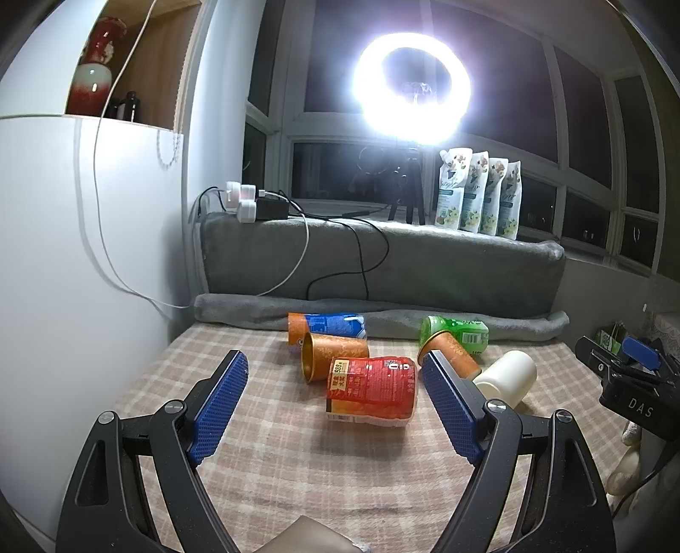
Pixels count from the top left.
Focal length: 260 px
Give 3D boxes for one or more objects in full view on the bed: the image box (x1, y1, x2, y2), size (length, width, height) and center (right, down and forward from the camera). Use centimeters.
red can: [326, 356, 417, 426]; [9.2, 4.7, 8.1]; [3.3, 13.7, 26.5] cm

